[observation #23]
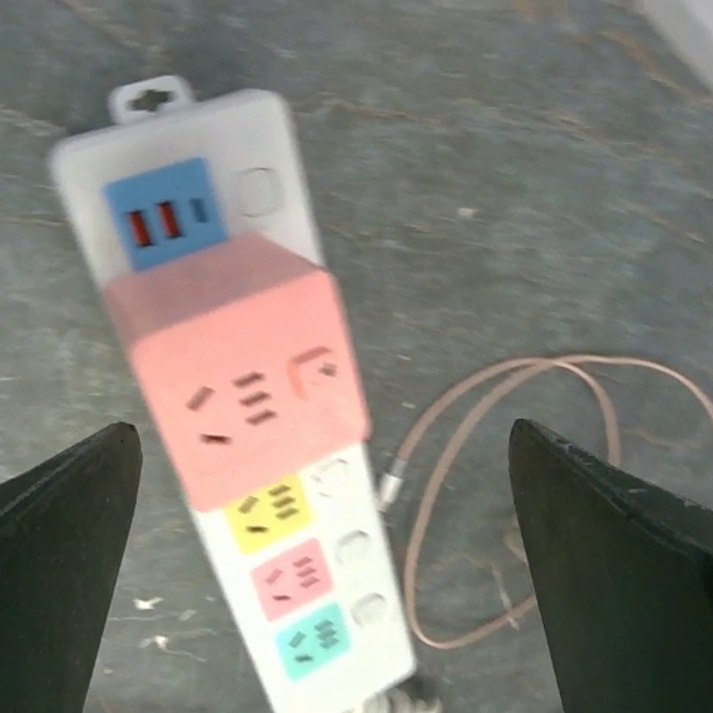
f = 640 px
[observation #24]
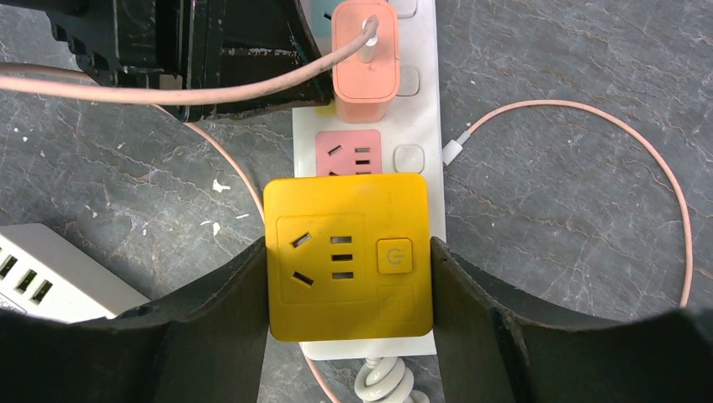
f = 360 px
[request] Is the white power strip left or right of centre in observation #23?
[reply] Left.
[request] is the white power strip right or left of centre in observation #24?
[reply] Left.
